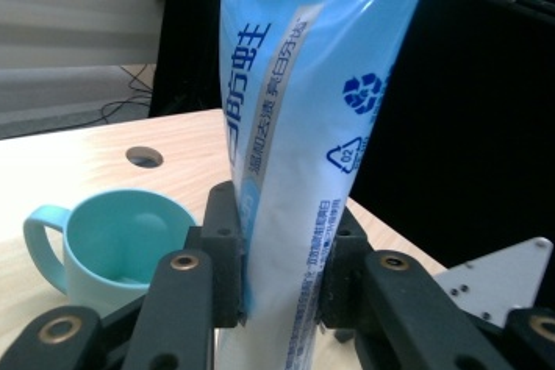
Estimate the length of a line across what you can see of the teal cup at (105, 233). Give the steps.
Real span ≈ 10.0 cm
Edge pixels: (57, 287), (145, 190)
Span in the image = √((145 - 57)² + (287 - 190)²) = 131 px
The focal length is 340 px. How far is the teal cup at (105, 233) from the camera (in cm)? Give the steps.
Depth = focal length × real span / span in the image = 340 × 10.0 / 131 = 26.0 cm
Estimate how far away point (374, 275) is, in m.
0.07
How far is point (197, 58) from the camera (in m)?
1.36
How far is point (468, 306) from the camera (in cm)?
23.5
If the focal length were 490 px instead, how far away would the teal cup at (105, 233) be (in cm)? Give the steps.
Depth = focal length × real span / span in the image = 490 × 10.0 / 131 = 37.4 cm
